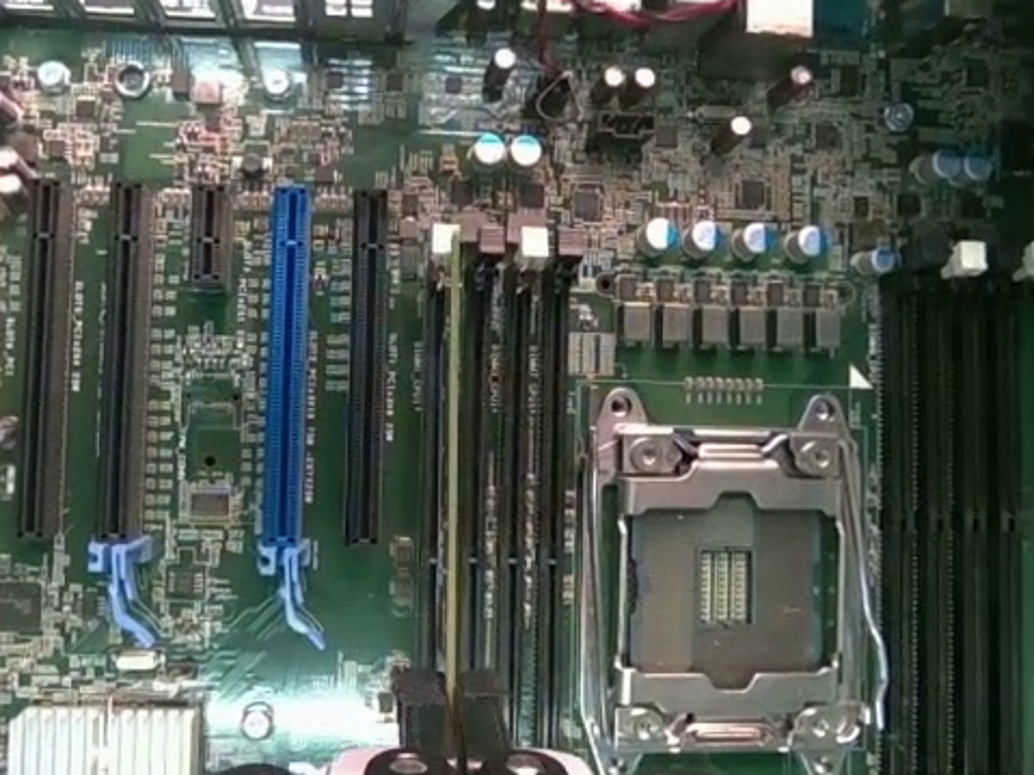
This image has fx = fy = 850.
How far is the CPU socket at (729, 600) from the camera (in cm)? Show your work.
True size ≈ 8.4 cm
Edges: (728, 429), (731, 751)
Apparent size = √((731 - 728)² + (751 - 429)²) = 322 px
Distance from the camera = focal length × true size / apparent size = 850 × 8.4 / 322 = 22.2 cm
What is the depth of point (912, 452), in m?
0.229
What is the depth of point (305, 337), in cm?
21.9
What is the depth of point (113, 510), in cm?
21.0
